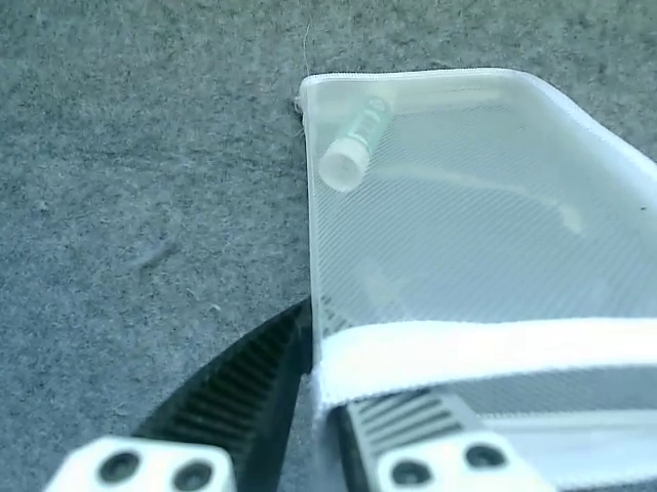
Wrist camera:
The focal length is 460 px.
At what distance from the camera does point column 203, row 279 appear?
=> 27.5 cm
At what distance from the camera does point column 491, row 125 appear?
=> 24.6 cm
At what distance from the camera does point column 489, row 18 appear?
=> 26.2 cm
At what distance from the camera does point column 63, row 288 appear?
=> 28.0 cm
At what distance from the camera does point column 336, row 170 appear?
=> 24.7 cm
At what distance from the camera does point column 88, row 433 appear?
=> 28.2 cm
